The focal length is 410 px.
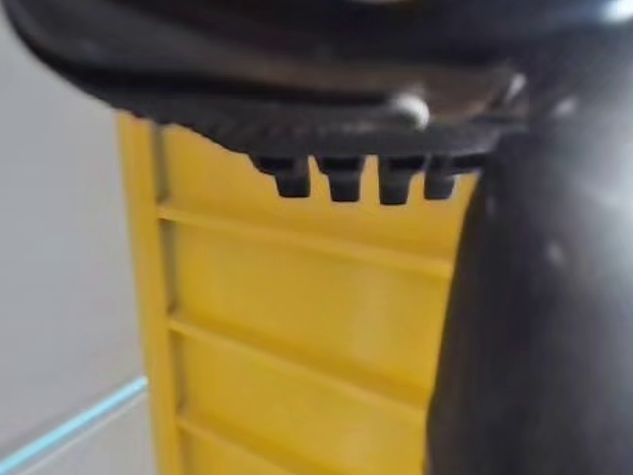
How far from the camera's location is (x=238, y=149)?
0.07 meters

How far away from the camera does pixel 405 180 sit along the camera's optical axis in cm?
10.7

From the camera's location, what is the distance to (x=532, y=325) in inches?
1.79

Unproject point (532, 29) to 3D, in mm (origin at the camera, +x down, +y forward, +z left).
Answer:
(-23, 42, -23)

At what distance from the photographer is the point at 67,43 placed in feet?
0.18

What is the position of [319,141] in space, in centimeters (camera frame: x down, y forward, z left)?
(-1.5, 6.5, -0.1)

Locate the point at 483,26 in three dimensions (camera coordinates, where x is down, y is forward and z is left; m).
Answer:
(-0.023, 0.043, -0.018)

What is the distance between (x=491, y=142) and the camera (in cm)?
5.0

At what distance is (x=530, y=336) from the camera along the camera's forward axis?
4.6 cm

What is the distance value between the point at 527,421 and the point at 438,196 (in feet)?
0.30

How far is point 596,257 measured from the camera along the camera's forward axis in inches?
1.58

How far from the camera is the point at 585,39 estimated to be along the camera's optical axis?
0.137ft

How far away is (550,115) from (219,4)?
0.04m

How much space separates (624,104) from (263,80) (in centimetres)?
4.2

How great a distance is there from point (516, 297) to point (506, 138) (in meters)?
0.02

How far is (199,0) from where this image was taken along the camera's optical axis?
47mm
